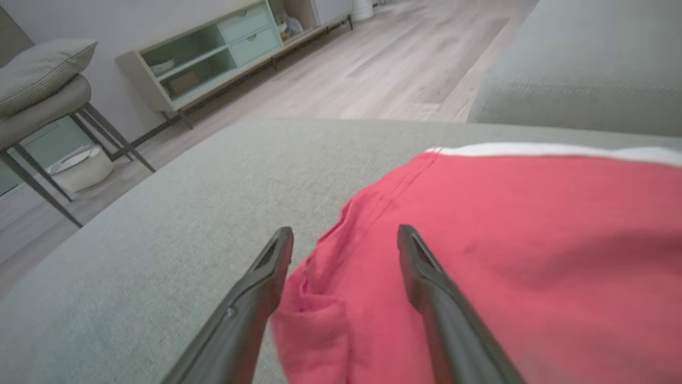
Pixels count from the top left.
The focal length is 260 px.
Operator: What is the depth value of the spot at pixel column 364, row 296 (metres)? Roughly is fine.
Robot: 0.1 meters
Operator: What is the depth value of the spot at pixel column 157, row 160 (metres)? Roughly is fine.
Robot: 1.5 meters
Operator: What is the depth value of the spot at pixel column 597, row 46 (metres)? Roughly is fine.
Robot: 0.3 meters
